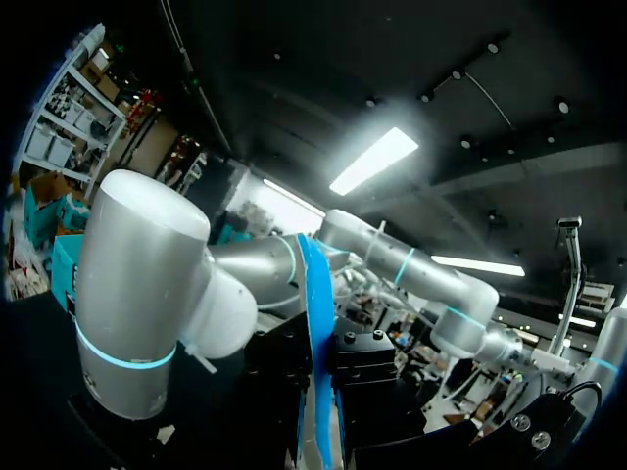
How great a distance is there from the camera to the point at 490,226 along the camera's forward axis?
2472 mm

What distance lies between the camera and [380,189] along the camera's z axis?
3325 millimetres

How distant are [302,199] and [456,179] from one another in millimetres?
3121

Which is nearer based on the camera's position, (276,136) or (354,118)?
(354,118)

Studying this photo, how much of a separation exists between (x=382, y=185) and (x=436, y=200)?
3.017ft

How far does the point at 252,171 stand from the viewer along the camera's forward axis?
4342 millimetres

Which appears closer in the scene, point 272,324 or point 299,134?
point 272,324

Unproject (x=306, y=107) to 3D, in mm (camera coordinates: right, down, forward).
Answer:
(-182, -1860, 2464)

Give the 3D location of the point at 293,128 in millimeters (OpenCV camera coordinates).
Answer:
(-422, -1831, 3035)

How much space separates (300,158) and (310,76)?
189.2 centimetres

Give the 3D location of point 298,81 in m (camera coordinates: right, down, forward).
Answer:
(-0.267, -2.034, 2.077)

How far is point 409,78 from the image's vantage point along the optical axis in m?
1.368

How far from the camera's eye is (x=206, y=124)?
10.609 feet

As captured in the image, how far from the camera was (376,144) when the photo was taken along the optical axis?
6.216 feet

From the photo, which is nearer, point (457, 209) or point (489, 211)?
point (489, 211)

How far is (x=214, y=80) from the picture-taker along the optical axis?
238.2cm

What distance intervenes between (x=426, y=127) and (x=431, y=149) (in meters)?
0.309

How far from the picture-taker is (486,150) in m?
1.481

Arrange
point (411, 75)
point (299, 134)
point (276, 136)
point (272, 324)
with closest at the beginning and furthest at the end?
point (272, 324) → point (411, 75) → point (299, 134) → point (276, 136)

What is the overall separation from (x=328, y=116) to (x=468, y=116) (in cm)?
179.4

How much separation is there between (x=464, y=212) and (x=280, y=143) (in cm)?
344.5

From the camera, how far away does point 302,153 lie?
3586 mm

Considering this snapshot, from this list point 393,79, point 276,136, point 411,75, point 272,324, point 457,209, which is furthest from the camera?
point 276,136
